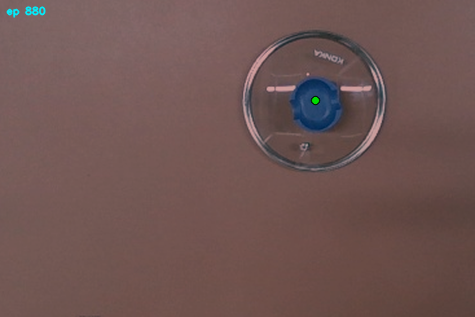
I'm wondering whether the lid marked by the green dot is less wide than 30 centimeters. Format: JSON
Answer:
{"value": true}
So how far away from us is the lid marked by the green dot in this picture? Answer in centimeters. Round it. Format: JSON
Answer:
{"value_cm": 56}
